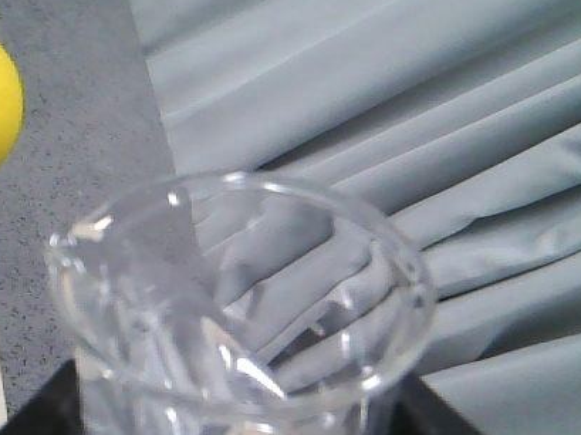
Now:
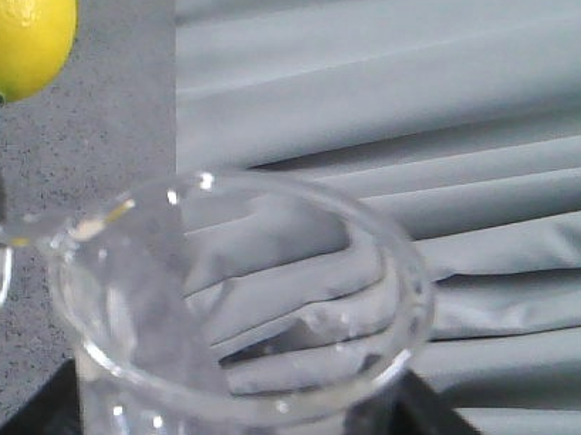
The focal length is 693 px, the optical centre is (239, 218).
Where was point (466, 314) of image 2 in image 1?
[499, 255]
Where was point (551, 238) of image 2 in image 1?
[563, 156]
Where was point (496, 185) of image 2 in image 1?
[493, 120]
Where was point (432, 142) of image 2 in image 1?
[421, 96]
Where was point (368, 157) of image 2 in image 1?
[363, 128]
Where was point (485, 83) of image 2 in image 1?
[456, 22]
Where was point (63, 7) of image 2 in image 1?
[2, 77]
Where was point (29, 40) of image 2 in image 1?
out of view
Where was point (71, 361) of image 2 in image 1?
on the gripper
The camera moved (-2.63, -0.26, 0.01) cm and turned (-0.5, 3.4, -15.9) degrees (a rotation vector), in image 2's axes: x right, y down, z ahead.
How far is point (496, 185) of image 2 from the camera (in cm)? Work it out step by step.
Match in image 1: (493, 120)
Lens distortion: small
Corrected for the turn = (493, 120) rotated by (0.5, -3.4, 15.9) degrees = (465, 182)
Disparity in x = 465 - 496 = -31 px
Pixels from centre = 465 - 239 = 226 px
Depth = (focal length * move right - pixels from centre * move ahead) / disparity = (693 * (-2.63) - 226 * 0.01) / (-31) = (-1822.59 - 2.26) / (-31) = -1824.85 / (-31) = 58.9 cm
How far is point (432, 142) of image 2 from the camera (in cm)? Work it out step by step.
Match in image 1: (421, 96)
Lens distortion: small
Corrected for the turn = (421, 96) rotated by (0.5, -3.4, 15.9) degrees = (405, 140)
Disparity in x = 405 - 432 = -27 px
Pixels from centre = 405 - 239 = 166 px
Depth = (focal length * move right - pixels from centre * move ahead) / disparity = (693 * (-2.63) - 166 * 0.01) / (-27) = (-1822.59 - 1.66) / (-27) = -1824.25 / (-27) = 67.6 cm
